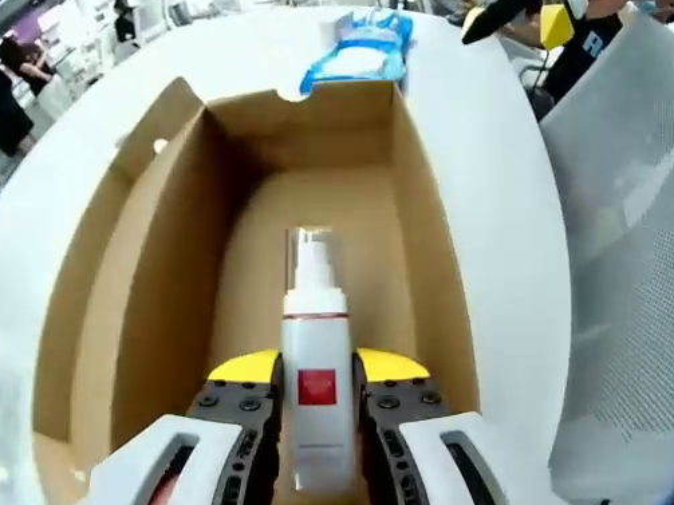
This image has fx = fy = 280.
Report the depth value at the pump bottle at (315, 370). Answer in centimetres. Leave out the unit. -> 10.2
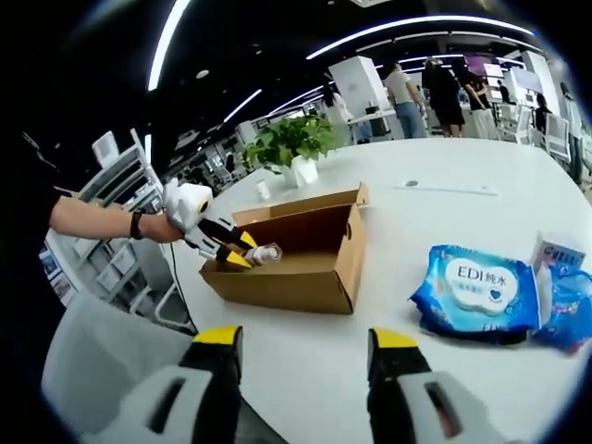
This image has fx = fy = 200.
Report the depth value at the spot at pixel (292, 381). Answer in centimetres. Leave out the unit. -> 19.8
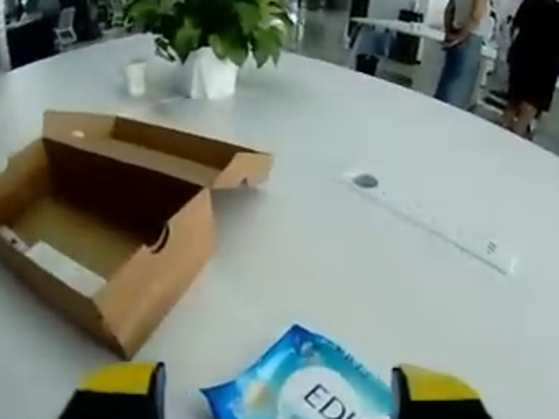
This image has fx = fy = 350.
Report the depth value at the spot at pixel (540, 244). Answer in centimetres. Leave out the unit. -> 42.2
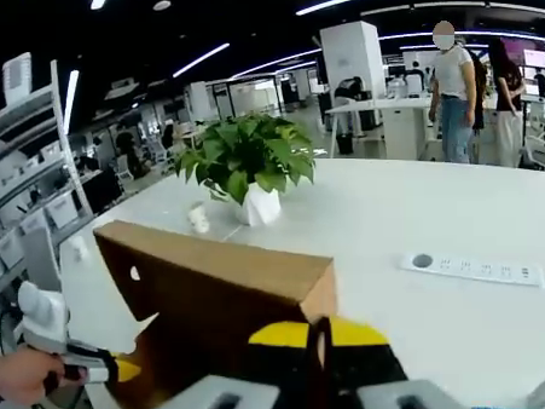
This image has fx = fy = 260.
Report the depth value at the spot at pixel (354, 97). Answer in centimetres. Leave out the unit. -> 463.8
